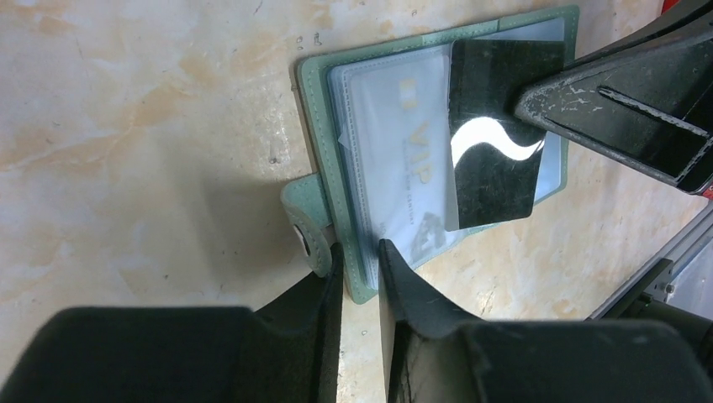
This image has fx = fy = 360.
- If the photo were rotated a quarter turn clockwise, would the black credit card at x=492, y=138 end up nearer the bottom or top?
= bottom
- Would the black credit card at x=492, y=138 be left of centre in a horizontally flipped copy of this image?
= yes
